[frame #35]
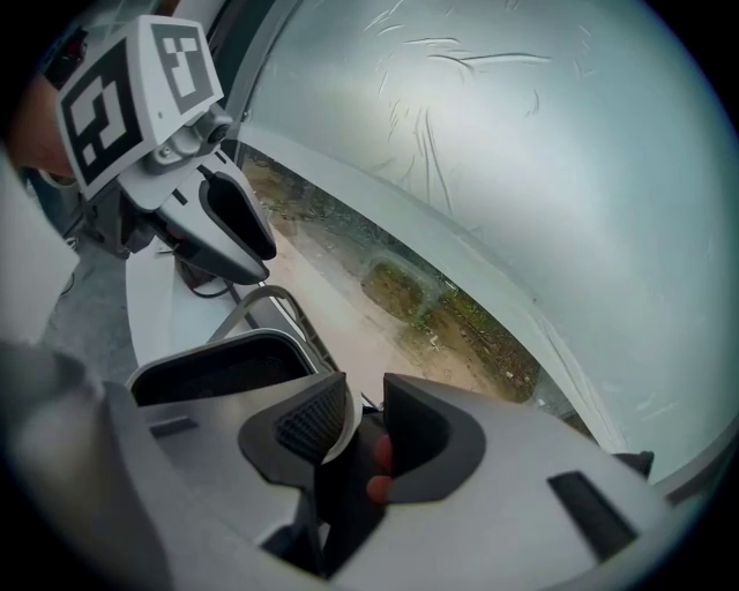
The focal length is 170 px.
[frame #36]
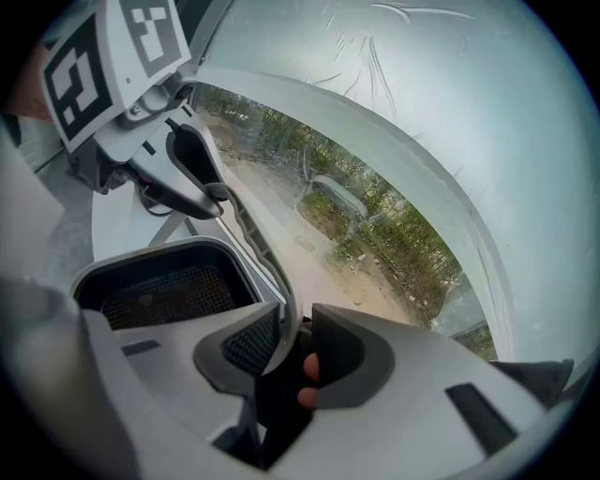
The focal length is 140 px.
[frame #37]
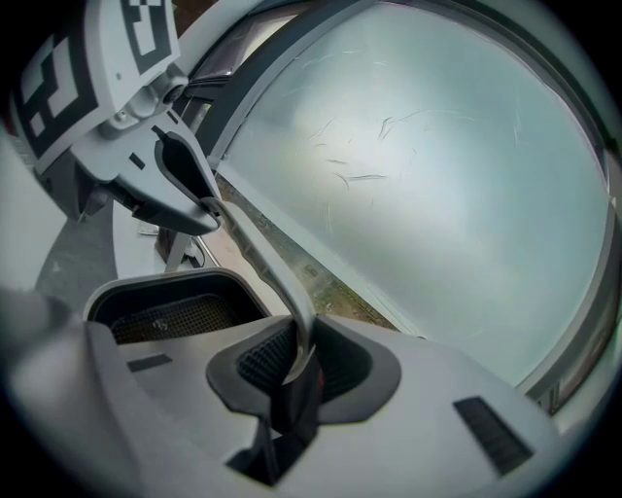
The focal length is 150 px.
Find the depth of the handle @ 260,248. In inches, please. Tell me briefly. That's 4.4 inches.
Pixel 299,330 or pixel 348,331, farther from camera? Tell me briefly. Pixel 299,330 is more distant.
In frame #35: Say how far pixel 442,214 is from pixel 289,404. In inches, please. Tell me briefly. Somewhere around 7.3 inches.
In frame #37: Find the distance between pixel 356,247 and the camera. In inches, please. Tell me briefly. Roughly 13.3 inches.
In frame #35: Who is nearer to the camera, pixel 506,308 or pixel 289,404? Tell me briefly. Pixel 289,404, it seems.
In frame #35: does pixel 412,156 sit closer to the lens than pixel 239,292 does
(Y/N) Y
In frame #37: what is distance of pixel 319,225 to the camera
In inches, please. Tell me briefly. 14.4 inches or so.
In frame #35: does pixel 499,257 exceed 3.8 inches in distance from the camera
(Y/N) Y
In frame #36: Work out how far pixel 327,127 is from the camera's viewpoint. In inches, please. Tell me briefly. Maybe 5.4 inches.
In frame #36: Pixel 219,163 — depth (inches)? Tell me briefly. Maybe 5.5 inches.
